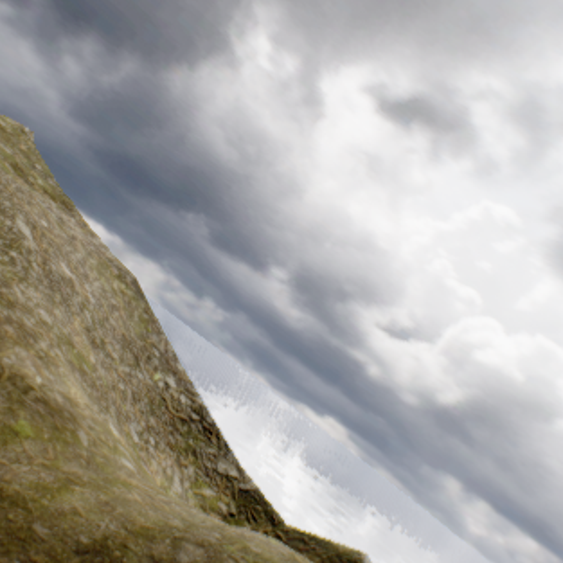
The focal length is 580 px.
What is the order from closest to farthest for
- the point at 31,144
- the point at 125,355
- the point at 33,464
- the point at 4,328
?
the point at 33,464
the point at 4,328
the point at 125,355
the point at 31,144

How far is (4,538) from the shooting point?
16147mm

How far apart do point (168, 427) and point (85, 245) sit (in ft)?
55.8

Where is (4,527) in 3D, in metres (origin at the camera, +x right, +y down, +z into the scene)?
(-7.99, 6.95, 16.47)

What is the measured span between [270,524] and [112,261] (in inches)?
1066

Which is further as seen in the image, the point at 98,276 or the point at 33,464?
the point at 98,276

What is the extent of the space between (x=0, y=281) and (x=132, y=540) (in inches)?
688

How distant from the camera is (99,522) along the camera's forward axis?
60.0 ft

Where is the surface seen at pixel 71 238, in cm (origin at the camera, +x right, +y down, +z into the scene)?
(-1758, -365, 4571)

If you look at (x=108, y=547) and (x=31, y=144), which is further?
(x=31, y=144)

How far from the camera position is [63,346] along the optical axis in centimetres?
3164

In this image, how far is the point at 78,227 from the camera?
5591cm

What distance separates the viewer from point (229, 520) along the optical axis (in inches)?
1586

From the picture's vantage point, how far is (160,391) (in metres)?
45.2

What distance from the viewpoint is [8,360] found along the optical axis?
79.1ft

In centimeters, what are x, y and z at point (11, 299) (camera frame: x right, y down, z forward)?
(-1434, 90, 2917)

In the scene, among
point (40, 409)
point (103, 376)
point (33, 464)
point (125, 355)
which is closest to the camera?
point (33, 464)

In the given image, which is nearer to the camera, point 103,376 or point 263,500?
point 103,376

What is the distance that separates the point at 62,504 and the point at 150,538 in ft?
9.72

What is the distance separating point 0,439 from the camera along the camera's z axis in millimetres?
20045

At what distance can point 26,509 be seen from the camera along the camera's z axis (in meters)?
17.4

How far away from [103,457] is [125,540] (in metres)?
6.37

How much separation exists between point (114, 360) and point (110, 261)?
1582cm
